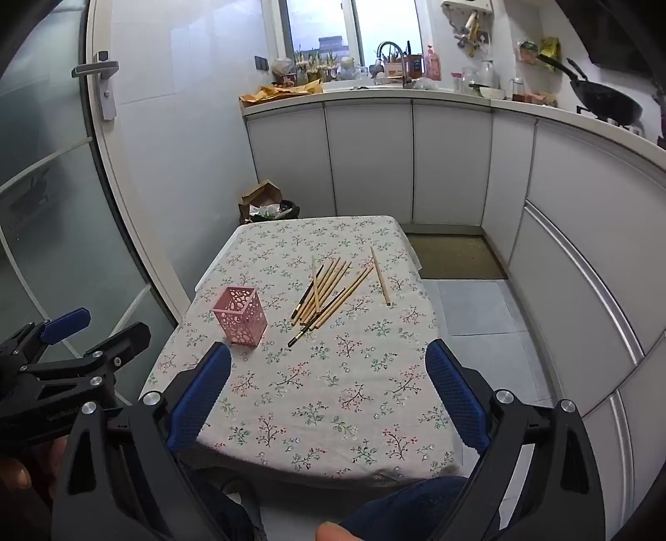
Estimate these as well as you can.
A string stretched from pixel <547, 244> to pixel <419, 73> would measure 1313 mm.
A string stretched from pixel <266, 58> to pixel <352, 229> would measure 1344 mm.
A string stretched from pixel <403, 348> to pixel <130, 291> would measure 591 mm.
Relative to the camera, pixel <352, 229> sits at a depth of 831 mm.
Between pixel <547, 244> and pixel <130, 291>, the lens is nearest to pixel <130, 291>.
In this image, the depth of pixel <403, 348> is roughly 455 mm.
